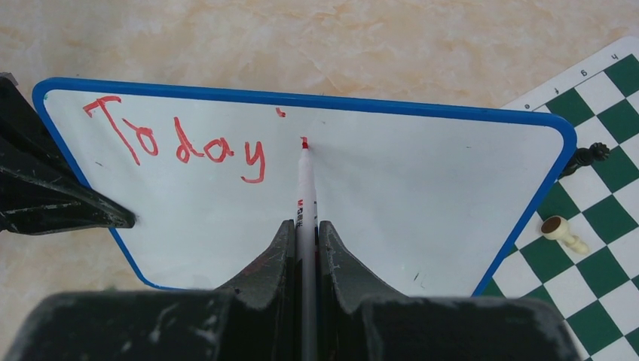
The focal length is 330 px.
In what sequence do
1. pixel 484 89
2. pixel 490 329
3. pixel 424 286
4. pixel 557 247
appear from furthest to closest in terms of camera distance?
pixel 484 89 → pixel 557 247 → pixel 424 286 → pixel 490 329

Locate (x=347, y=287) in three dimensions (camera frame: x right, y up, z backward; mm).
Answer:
(6, -24, -74)

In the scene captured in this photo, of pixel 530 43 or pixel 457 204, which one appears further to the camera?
pixel 530 43

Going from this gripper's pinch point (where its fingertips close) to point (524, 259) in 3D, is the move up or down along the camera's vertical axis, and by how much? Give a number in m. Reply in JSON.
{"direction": "down", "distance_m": 0.054}

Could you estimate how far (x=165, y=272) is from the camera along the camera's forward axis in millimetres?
293

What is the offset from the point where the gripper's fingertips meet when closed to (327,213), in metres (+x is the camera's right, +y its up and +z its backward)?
(0.009, -0.001, -0.071)

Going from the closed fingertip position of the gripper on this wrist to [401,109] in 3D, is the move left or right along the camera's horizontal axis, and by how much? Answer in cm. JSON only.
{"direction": "right", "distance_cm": 4.6}

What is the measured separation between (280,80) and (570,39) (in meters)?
0.322

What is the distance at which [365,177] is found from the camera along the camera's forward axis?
0.197 m

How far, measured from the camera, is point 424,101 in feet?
1.146

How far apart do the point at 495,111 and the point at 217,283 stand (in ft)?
0.852

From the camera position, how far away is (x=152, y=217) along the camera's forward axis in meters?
0.245

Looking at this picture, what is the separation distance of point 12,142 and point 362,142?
0.228 m

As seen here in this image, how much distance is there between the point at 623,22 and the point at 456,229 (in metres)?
0.344

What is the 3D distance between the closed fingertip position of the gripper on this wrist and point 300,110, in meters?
0.063

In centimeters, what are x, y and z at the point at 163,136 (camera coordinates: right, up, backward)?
(-9.4, 2.8, -19.5)

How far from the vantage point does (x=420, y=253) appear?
0.237m

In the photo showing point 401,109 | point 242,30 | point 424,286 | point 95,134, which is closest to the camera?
point 401,109

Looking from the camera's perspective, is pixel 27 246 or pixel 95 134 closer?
pixel 95 134

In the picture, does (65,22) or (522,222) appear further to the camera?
(65,22)

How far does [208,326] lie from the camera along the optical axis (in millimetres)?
31

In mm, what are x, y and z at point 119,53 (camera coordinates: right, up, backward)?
(-237, 154, -382)

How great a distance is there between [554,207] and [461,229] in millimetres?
176

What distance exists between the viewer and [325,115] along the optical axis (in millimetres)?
173

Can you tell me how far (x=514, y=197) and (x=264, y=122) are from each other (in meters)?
0.153

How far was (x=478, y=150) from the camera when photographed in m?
0.175

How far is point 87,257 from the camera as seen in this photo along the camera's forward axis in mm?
343
